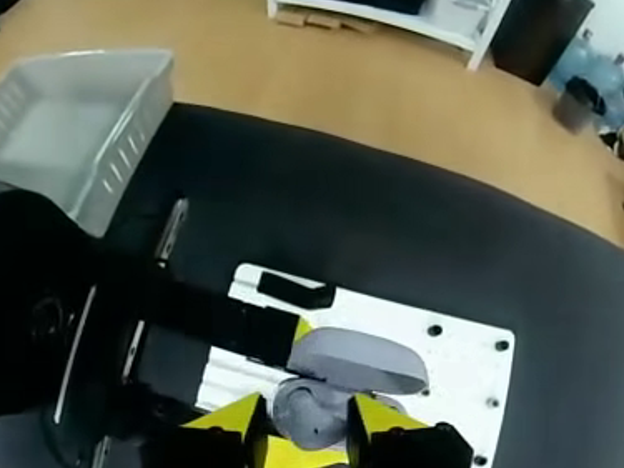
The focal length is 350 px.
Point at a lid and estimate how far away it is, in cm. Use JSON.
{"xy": [361, 362], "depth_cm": 10.8}
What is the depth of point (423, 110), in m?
1.424
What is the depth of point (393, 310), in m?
0.335
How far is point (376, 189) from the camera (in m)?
0.385
